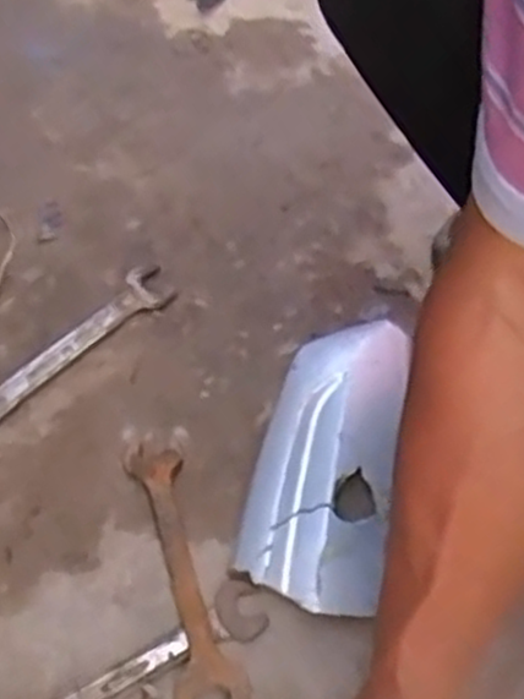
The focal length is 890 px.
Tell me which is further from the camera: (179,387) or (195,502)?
(179,387)

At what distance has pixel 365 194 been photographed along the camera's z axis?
29.60 inches

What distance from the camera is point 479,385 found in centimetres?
38.4

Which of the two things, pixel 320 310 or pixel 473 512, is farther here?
pixel 320 310

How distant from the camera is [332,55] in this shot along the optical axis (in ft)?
2.79

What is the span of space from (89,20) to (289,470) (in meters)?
0.59

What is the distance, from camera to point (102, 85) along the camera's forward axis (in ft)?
2.83

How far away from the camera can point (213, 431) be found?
63.4cm

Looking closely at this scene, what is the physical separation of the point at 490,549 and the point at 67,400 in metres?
0.35

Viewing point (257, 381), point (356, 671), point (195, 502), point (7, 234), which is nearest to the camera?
point (356, 671)

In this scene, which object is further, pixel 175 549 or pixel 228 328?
pixel 228 328

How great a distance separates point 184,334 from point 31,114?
0.31 m

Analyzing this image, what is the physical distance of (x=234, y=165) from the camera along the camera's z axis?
78.8cm

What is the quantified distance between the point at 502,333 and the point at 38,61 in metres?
0.68

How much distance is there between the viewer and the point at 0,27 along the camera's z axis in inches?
37.53

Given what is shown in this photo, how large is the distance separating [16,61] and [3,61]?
14 mm

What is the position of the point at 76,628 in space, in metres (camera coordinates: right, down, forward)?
(-0.118, 0.177, 0.555)

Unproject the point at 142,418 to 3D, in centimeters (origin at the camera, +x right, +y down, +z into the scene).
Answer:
(-8.8, 5.0, 64.4)

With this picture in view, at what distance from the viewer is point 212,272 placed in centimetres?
72.1

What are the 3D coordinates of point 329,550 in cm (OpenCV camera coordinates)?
(4.1, 12.5, 55.7)

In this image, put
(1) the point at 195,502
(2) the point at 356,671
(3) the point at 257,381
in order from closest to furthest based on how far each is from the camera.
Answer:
(2) the point at 356,671
(1) the point at 195,502
(3) the point at 257,381

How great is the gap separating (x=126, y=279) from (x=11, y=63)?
340mm

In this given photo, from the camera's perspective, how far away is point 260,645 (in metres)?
0.54
